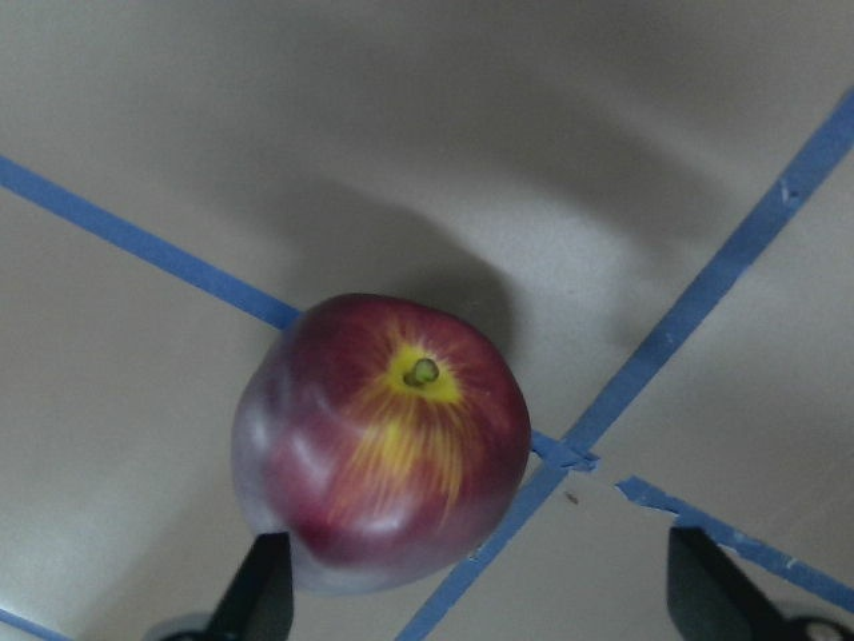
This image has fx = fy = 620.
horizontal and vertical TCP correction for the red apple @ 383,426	2cm to the left and 4cm up
